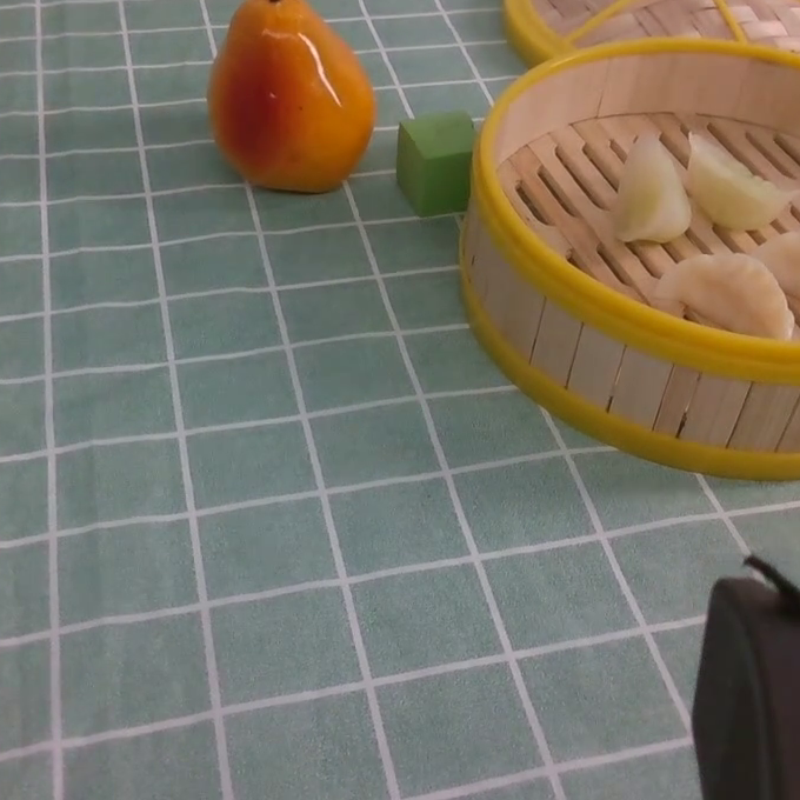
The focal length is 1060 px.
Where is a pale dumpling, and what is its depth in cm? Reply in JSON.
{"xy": [652, 207], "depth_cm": 46.2}
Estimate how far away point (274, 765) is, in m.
0.327
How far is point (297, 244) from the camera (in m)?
0.504
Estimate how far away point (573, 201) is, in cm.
48.6
